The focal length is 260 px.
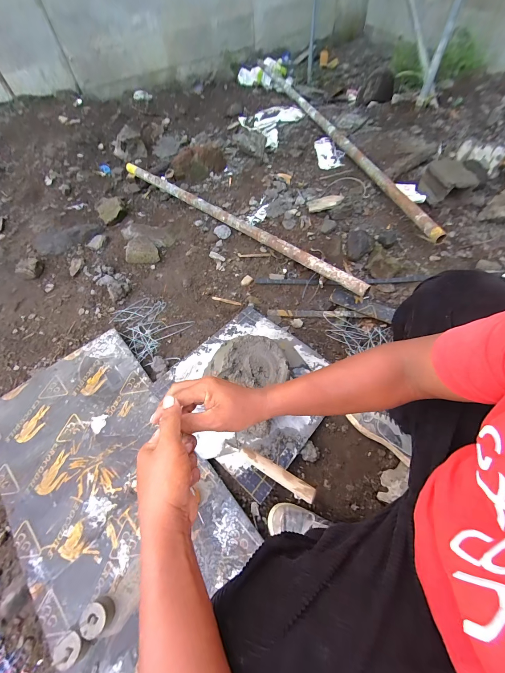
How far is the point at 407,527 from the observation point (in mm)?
358

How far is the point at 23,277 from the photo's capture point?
103.6cm

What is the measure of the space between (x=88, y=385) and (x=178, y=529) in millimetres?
682

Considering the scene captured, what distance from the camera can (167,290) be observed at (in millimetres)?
1023

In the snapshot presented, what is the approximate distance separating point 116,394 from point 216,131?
1745mm

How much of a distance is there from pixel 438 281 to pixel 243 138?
154.9 centimetres

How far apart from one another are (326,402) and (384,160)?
1.760 meters

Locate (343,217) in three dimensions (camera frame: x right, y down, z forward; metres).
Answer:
(0.432, -0.565, 1.255)

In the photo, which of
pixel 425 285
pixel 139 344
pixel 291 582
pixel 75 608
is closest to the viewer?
pixel 291 582

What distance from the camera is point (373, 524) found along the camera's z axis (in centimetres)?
36.2

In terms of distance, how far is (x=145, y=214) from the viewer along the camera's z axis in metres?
1.320

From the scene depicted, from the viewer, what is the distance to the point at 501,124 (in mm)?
1739

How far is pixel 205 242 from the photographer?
116.7 centimetres

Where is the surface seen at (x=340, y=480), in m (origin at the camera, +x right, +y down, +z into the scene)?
(0.224, 0.367, 0.675)

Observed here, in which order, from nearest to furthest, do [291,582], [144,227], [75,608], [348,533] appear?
1. [291,582]
2. [348,533]
3. [75,608]
4. [144,227]

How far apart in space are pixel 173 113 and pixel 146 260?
1.285 m

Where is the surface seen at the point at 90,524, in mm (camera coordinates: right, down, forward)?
(-385, 446, 627)

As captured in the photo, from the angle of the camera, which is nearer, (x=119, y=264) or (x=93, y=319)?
(x=93, y=319)

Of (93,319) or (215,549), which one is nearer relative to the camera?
(215,549)

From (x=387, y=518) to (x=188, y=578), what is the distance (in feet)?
0.963

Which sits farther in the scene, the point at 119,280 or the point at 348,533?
the point at 119,280

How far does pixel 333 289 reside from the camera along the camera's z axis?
1.034 m

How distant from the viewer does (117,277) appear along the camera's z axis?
1.047 meters
